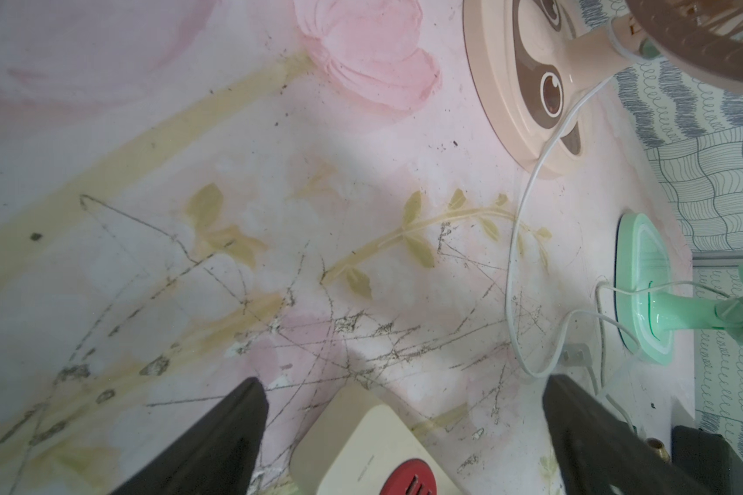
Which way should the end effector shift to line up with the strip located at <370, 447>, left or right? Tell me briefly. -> Left.
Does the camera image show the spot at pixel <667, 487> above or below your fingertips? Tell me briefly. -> In the camera image, the spot at pixel <667, 487> is below the fingertips.
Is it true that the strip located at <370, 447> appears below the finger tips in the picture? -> Yes.
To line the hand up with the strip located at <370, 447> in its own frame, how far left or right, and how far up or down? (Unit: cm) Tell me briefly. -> Move 1.6 centimetres to the left and 5.2 centimetres down.
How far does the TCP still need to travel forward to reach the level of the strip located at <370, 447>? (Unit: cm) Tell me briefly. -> About 1.2 centimetres, forward only.
